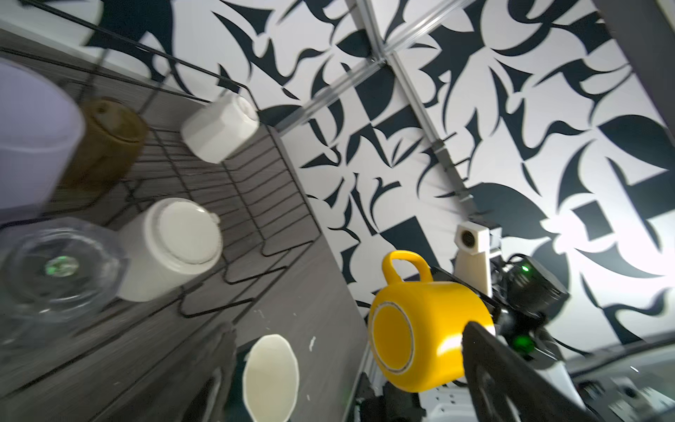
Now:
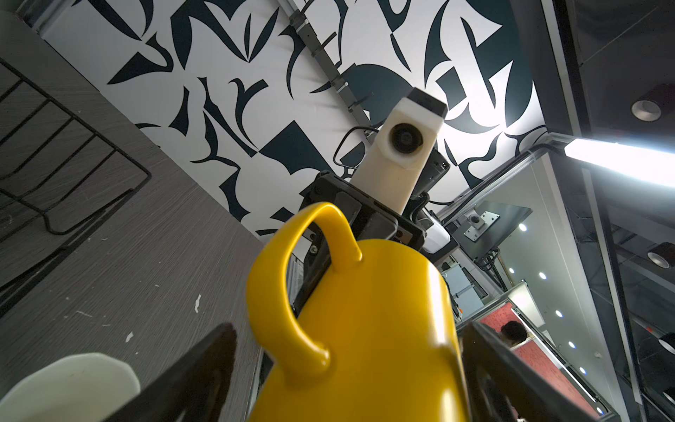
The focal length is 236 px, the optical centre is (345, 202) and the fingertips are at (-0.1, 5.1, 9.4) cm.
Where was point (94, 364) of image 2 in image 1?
[281, 347]
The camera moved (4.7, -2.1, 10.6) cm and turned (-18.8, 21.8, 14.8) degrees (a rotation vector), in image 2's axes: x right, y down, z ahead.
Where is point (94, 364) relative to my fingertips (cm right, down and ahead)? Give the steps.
Same point in image 1: (281, 347)
Lens distortion: small
With the camera's turn undone = (281, 347) rotated by (18.8, -21.8, -14.8) degrees = (221, 291)
Parallax in x = 221 - 94 = 127 px
Pixels from centre = 221 - 345 = -124 px
Depth = (focal length × move right - pixels from centre × move ahead) / parallax = (236 × 4.7 - (-124) × 10.6) / 127 = (1109.2 - (-1314.4)) / 127 = 2423.6 / 127 = 19.1 cm
Right of the camera ≈ -20.5 cm
Down from the camera ≈ 12.3 cm
Offset = (right, down, depth) - fingertips = (-20.5, 12.3, 19.1) - (-0.1, 5.1, 9.4) = (-20.4, 7.2, 9.7) cm
Would closing now pinch that exact spot? no
